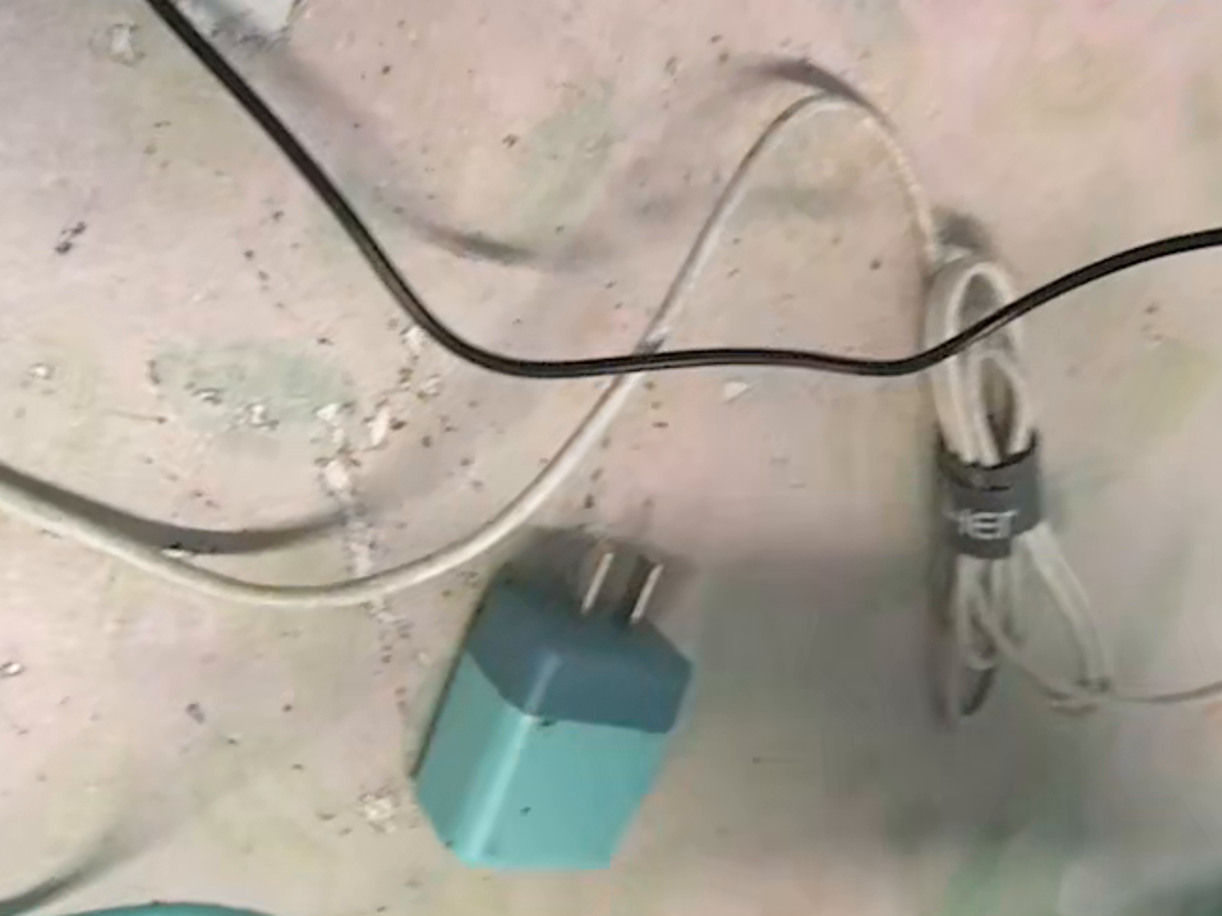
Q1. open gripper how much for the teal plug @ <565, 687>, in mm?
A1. It's about 44 mm across.

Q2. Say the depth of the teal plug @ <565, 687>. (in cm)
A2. Somewhere near 24.0 cm.

